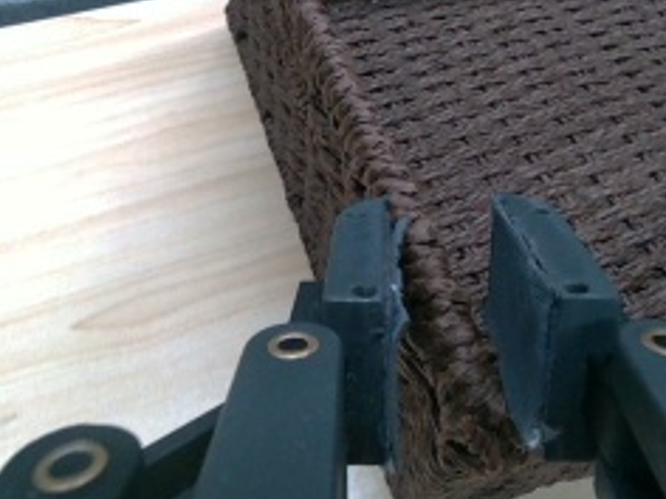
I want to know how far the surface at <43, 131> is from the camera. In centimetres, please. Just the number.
27.7
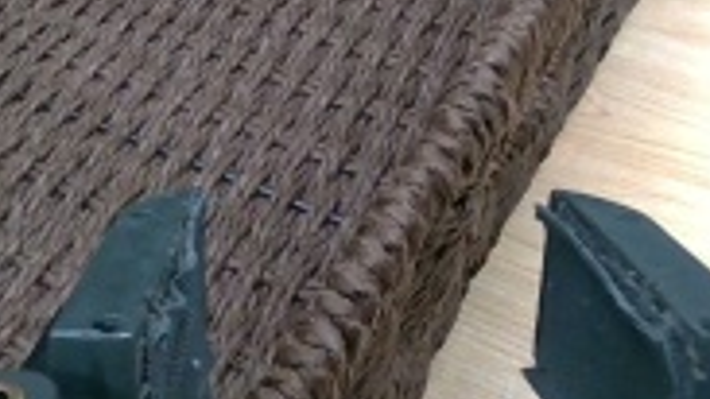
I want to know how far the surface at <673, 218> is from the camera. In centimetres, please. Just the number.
26.0
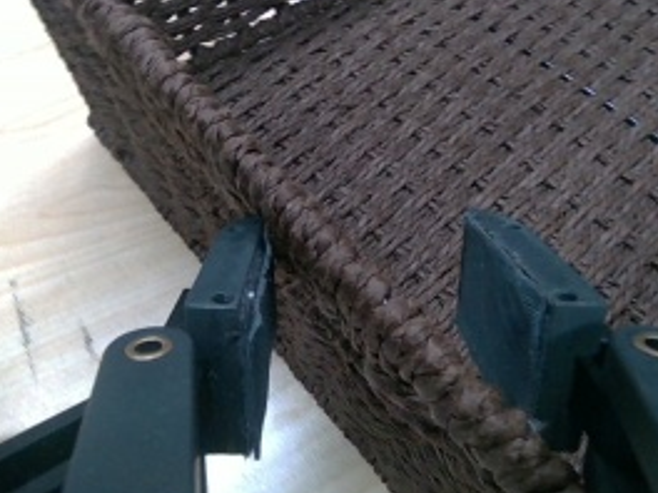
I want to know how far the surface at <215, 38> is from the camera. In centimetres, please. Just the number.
23.2
